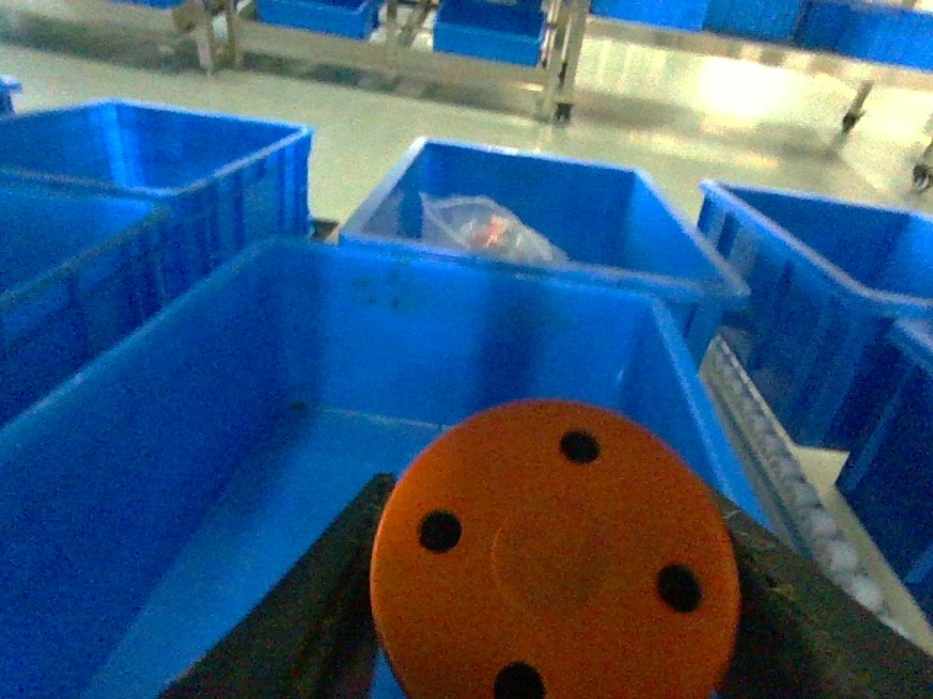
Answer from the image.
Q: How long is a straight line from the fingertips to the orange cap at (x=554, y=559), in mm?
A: 34
